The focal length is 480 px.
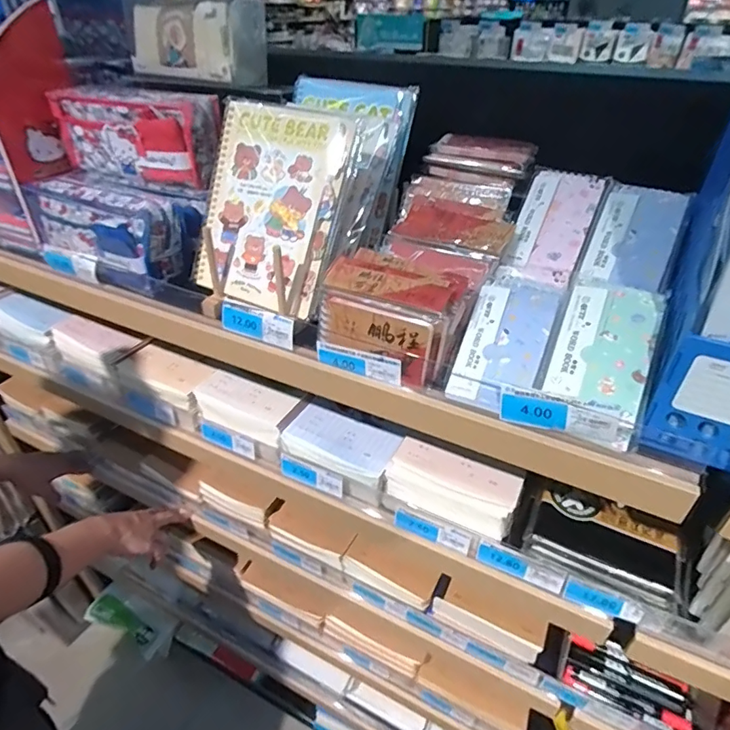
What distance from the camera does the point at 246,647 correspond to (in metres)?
1.205

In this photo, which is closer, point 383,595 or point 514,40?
point 383,595

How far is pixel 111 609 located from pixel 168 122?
142.8 centimetres

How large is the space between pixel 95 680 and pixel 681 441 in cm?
178.6

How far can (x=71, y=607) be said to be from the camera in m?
1.516

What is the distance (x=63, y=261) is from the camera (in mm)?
656

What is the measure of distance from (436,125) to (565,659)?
2.357 ft

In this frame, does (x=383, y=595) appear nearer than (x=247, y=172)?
No

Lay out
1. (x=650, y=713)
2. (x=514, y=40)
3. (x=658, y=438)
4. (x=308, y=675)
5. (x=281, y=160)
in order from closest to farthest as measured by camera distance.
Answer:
(x=658, y=438) < (x=281, y=160) < (x=650, y=713) < (x=308, y=675) < (x=514, y=40)

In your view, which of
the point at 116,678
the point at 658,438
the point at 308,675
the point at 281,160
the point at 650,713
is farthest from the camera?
the point at 116,678

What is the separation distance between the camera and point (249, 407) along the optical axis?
67.4 cm

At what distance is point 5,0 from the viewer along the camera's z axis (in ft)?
1.944

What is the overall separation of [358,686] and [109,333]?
91.1cm

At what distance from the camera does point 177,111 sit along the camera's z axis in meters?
0.600

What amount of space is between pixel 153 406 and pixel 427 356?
0.492 metres

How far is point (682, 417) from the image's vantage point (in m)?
0.396

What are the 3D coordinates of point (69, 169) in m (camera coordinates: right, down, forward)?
(-0.426, -0.282, 0.698)

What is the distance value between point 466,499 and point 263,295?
330 millimetres

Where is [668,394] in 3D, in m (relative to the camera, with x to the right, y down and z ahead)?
(0.244, 0.023, 0.389)

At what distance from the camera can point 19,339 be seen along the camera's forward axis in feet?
2.873

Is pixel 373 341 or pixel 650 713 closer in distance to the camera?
pixel 373 341

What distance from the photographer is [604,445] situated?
0.411 meters

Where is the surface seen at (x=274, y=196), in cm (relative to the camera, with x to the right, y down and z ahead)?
(-10.0, -18.8, 53.9)
